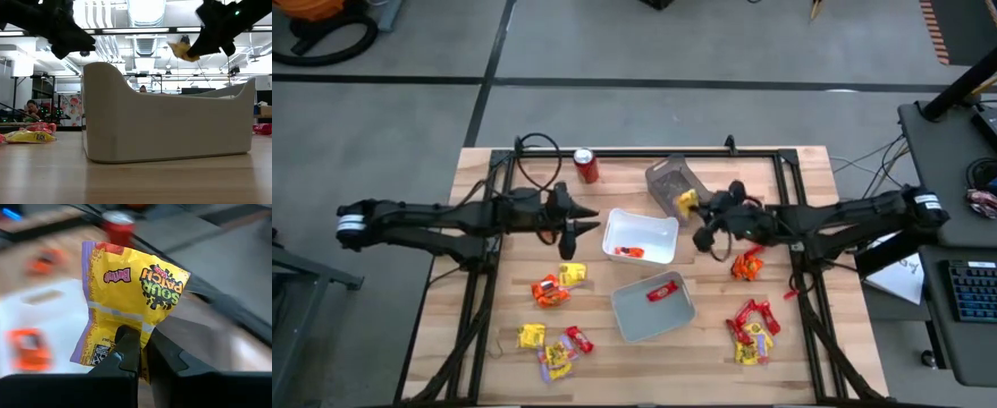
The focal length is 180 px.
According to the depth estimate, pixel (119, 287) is 0.09 meters from the camera.
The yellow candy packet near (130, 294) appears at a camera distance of 0.09 meters.
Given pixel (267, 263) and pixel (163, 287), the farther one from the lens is pixel (267, 263).
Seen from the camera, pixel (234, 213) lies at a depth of 3.15 meters.
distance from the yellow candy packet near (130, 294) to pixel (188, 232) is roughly 2.76 meters
